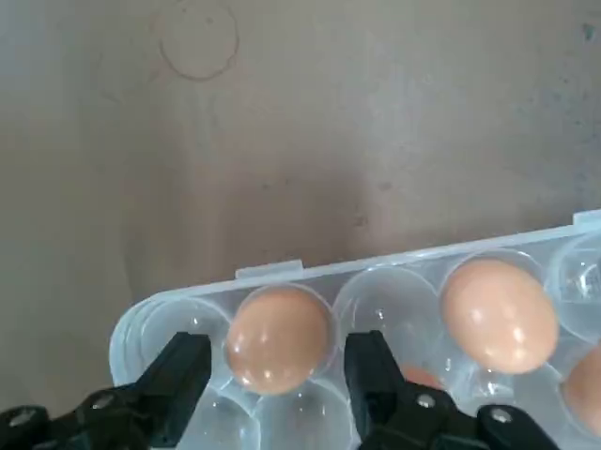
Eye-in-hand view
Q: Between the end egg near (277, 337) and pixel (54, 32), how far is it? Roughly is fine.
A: About 20 cm apart.
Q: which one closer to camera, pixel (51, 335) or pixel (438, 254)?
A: It's pixel (438, 254).
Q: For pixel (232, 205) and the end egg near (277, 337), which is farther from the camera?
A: Pixel (232, 205), by depth.
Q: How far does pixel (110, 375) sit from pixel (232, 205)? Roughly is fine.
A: That's roughly 12 cm.
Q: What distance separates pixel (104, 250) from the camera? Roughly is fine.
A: Somewhere near 20 cm.
